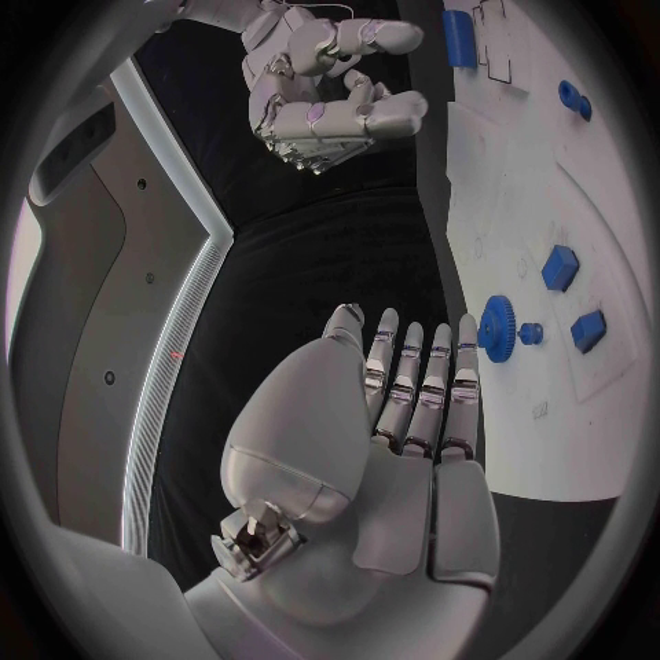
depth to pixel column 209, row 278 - 1.44 metres.
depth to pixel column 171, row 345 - 1.16 metres.
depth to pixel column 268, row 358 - 0.90 metres.
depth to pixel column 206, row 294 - 1.41 metres.
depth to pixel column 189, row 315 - 1.29 metres.
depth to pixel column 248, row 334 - 1.02 metres.
